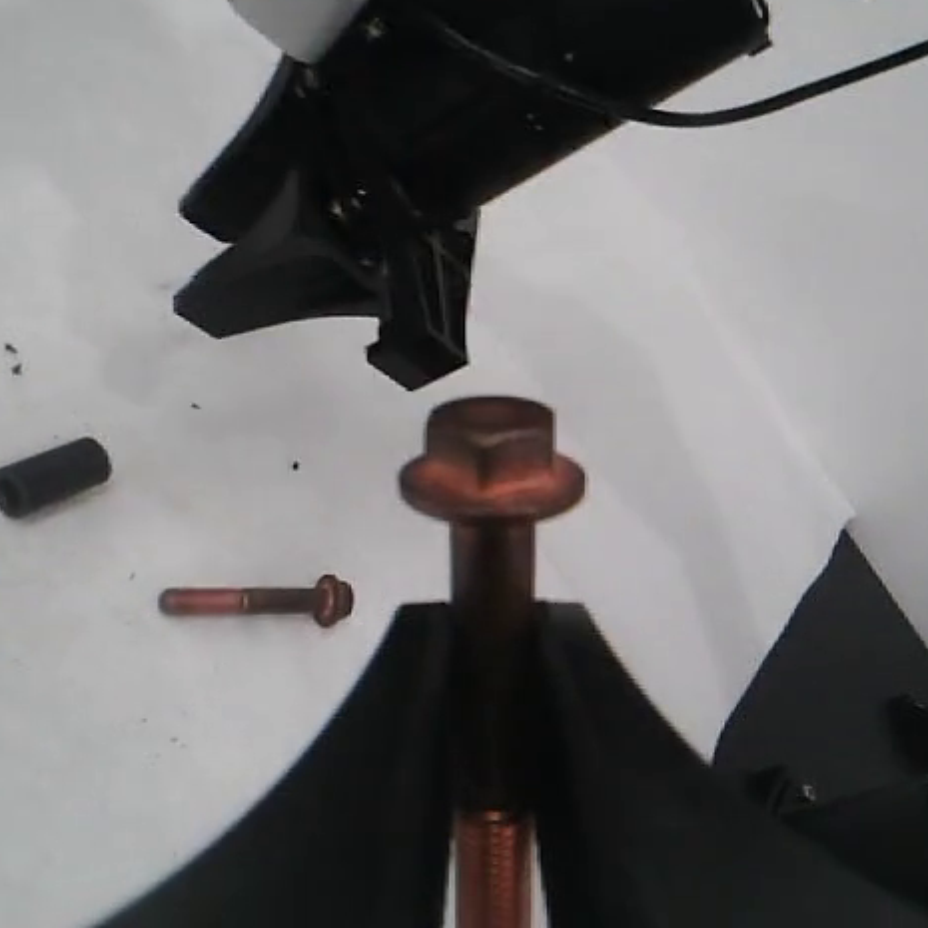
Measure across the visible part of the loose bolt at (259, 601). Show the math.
Real size ≈ 7.4 cm
Endpoints: (158, 601), (354, 601)
Size in pixels = 354 − 158 = 196 px
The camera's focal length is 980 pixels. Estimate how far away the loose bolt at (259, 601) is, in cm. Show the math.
Distance = focal length × real size / size in pixels = 980 × 7.4 / 196 = 37.0 cm
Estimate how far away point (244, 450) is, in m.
0.40
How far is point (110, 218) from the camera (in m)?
0.42
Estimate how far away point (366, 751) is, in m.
0.08
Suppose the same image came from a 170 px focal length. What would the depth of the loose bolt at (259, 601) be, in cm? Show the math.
Distance = focal length × real size / size in pixels = 170 × 7.4 / 196 = 6.4 cm
